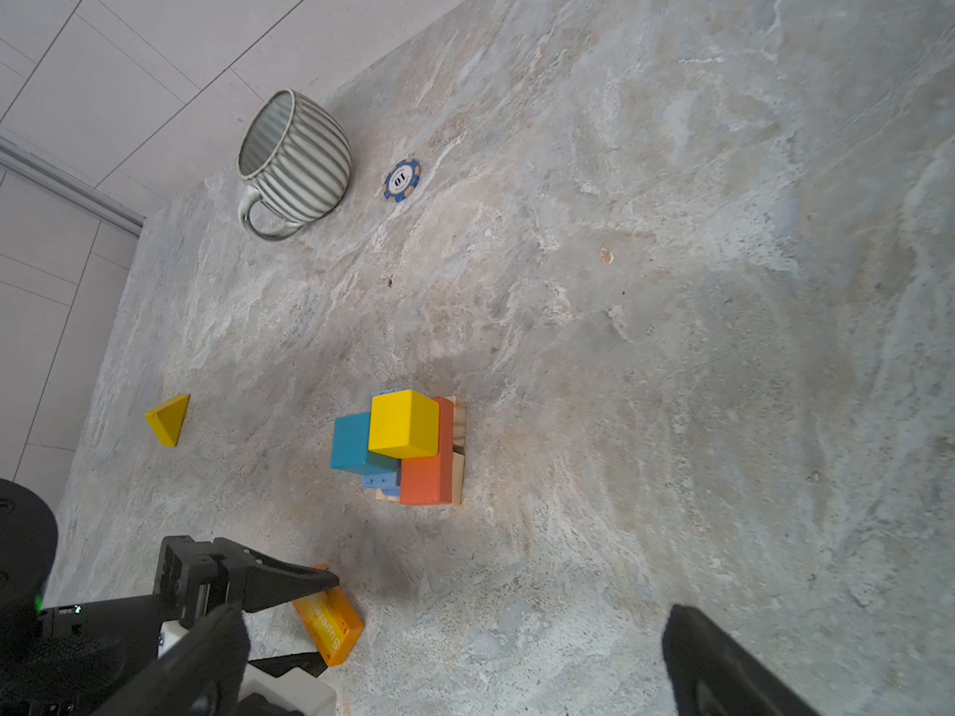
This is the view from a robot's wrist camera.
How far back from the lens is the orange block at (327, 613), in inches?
11.3 in.
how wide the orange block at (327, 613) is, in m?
0.034 m.
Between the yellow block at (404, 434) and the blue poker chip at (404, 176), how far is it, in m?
0.252 m.
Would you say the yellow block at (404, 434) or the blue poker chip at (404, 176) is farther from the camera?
The blue poker chip.
